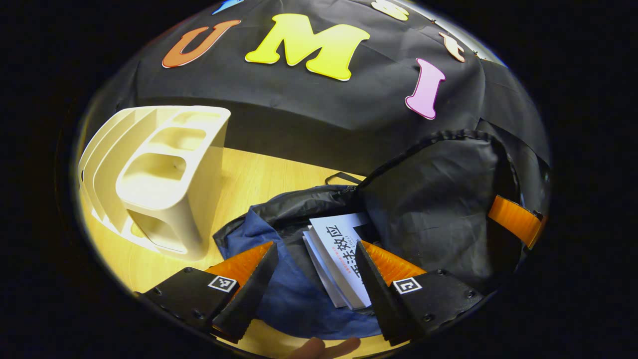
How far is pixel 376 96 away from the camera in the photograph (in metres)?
0.416

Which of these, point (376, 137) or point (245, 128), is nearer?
point (245, 128)

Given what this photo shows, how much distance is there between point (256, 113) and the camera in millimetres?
417

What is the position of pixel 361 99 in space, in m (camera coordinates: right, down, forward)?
(0.136, -0.295, 0.424)

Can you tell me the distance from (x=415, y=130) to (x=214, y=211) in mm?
662

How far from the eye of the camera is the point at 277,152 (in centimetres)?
52.0

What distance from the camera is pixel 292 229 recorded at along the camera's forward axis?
248mm

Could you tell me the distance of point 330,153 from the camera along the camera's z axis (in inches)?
21.43

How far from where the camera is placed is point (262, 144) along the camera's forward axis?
19.26 inches

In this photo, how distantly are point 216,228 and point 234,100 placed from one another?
414 mm

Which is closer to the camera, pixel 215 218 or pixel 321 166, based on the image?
pixel 215 218

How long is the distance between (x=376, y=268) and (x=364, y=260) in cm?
2.1

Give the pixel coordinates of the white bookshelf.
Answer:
[165, 175]

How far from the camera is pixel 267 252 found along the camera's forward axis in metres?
0.119

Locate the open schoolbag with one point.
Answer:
(294, 299)

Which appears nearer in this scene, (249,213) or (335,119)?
(249,213)

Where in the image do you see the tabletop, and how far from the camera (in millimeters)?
[254,172], 411 millimeters

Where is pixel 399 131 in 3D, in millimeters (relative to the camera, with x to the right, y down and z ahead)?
(291, -206, 489)

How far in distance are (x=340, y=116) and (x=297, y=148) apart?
0.610 feet

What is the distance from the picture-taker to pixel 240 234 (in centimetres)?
19.9
